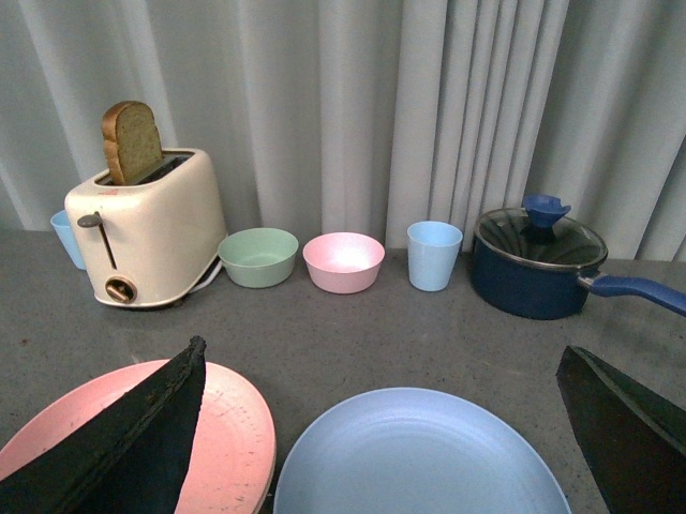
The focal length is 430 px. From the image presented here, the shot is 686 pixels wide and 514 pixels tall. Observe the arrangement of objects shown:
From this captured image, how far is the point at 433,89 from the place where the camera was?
58.1 cm

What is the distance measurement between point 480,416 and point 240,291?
1.203ft

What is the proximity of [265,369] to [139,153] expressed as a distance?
0.350m

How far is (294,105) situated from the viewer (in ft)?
2.113

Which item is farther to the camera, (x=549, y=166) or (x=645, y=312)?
(x=549, y=166)

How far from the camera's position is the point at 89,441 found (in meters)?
0.067

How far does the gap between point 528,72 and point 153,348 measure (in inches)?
23.41

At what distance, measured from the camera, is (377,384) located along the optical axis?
466 millimetres

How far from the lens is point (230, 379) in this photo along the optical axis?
0.422 meters

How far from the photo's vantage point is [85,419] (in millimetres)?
398

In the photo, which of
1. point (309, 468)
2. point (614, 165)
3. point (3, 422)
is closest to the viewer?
point (309, 468)

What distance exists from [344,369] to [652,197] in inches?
21.46

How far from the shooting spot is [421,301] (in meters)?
0.600

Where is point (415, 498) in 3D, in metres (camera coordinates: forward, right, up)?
(0.352, 0.060, -0.196)

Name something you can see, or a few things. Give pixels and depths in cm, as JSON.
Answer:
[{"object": "light blue plate", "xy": [418, 455], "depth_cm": 38.4}, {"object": "dark blue lidded pot", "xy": [536, 269], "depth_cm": 52.6}, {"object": "pink plate", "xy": [230, 429], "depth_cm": 39.8}]

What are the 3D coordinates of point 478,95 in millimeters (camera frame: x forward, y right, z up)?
(579, 185, 228)

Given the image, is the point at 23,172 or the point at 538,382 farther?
the point at 23,172

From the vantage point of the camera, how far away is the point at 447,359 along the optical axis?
502 millimetres
